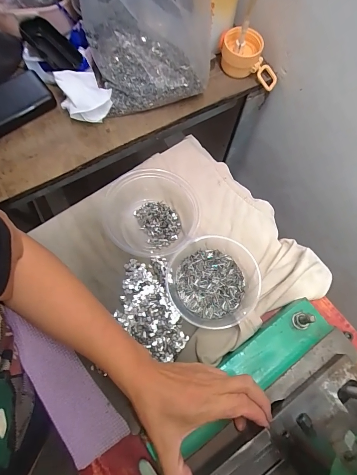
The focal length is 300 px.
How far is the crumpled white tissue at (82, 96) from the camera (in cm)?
47.9
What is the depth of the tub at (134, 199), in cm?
44.2
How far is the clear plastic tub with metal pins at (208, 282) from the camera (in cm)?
41.4
